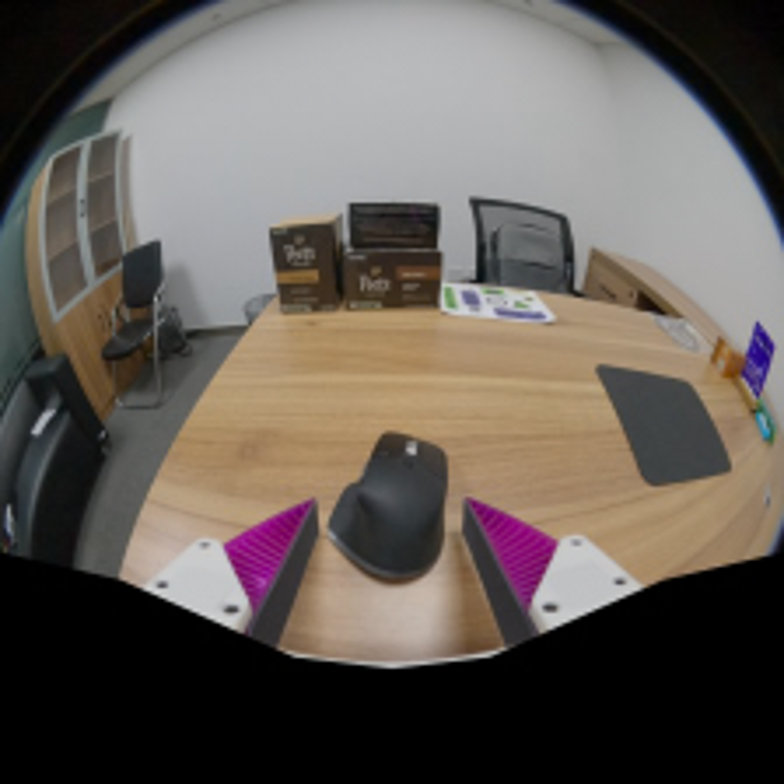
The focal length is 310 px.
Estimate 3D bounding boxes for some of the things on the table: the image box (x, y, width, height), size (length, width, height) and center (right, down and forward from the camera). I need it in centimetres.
- black computer mouse: [329, 434, 119, 147]; [10.0, 7.9, 4.6]; [0.7, 7.8, 20.1] cm

